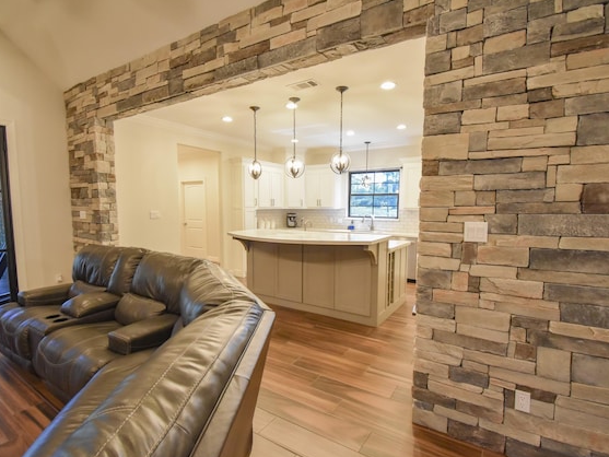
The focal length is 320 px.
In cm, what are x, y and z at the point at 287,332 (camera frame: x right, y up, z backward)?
(-18, -111, -336)

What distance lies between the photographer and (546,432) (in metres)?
1.63

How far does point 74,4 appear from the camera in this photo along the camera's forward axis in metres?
2.99

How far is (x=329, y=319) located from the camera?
12.3 feet

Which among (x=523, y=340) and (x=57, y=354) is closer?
(x=523, y=340)

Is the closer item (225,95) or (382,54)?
(382,54)

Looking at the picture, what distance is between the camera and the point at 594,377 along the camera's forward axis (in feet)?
4.99

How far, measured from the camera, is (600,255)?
1.48 metres

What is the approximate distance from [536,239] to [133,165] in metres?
4.83

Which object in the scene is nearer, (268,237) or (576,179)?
(576,179)

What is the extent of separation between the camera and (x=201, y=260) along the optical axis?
2.41 m

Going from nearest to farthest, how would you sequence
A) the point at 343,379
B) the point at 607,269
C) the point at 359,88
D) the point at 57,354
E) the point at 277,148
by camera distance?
1. the point at 607,269
2. the point at 57,354
3. the point at 343,379
4. the point at 359,88
5. the point at 277,148

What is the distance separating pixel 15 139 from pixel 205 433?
492cm

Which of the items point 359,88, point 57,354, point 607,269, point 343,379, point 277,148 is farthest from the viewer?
point 277,148

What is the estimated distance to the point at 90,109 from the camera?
397 cm

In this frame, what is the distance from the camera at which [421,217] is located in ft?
6.18

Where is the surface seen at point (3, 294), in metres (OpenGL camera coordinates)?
(-3.80, -0.84, -4.05)

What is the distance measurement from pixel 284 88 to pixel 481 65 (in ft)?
7.99

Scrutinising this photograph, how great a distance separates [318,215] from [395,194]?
184cm

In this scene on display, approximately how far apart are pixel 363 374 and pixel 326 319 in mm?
1218

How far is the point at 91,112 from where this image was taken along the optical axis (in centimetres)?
395

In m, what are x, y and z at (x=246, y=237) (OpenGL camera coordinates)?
(-0.72, -0.12, -3.98)

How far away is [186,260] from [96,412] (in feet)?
6.02
